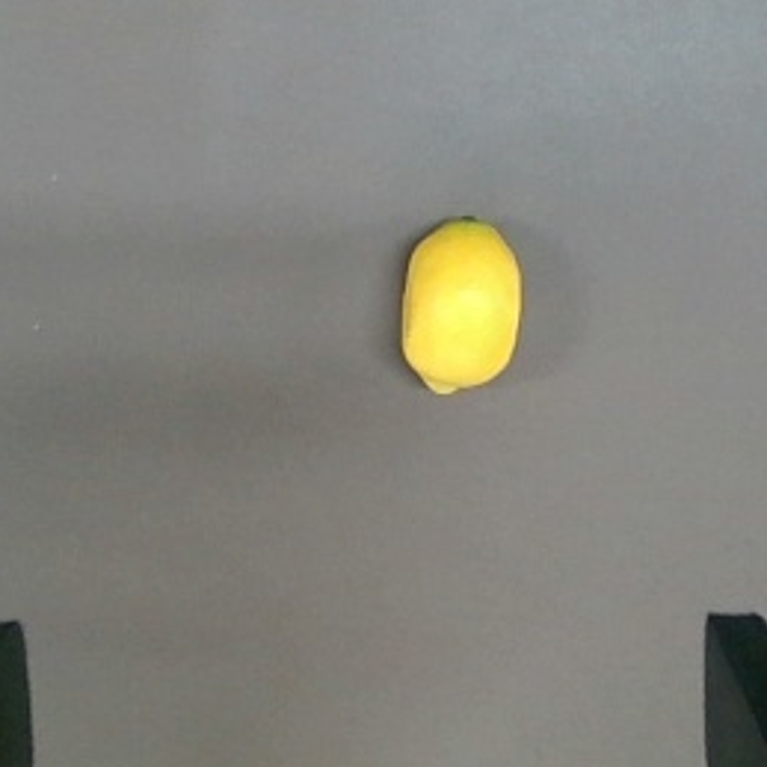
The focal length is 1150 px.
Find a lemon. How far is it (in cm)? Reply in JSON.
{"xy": [466, 273], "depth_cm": 56.0}
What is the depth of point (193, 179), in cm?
61.3
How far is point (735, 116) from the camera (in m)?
0.610
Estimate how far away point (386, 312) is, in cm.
62.2
